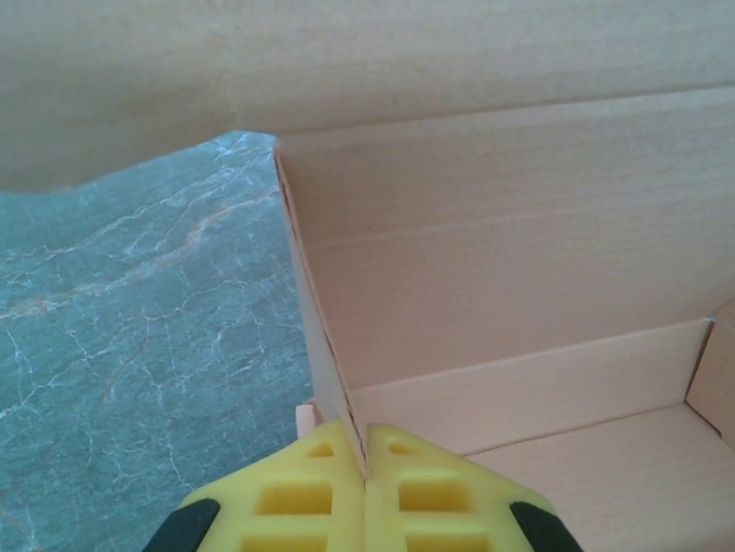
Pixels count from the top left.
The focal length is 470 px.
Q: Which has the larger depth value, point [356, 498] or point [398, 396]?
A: Point [398, 396]
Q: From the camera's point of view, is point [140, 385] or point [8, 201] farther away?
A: Point [8, 201]
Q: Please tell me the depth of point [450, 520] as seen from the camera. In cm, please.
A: Roughly 6 cm
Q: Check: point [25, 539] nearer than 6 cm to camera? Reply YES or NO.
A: NO
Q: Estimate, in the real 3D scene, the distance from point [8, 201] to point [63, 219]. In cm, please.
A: Roughly 4 cm
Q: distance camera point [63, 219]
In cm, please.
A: Roughly 24 cm
